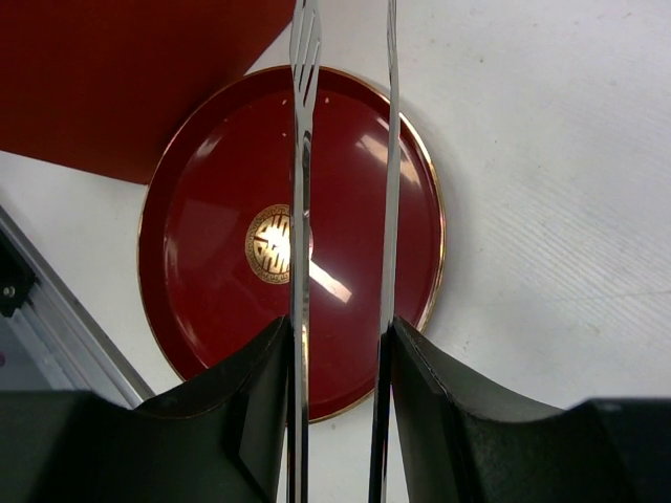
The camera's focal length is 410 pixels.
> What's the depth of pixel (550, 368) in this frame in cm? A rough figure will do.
about 27 cm
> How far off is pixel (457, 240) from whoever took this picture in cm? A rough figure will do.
about 30 cm
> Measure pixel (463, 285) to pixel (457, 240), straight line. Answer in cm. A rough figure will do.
about 3 cm
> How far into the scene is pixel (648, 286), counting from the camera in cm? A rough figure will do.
about 25 cm
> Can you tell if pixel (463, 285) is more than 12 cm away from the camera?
yes
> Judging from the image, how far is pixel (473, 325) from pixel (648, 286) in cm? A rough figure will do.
about 11 cm
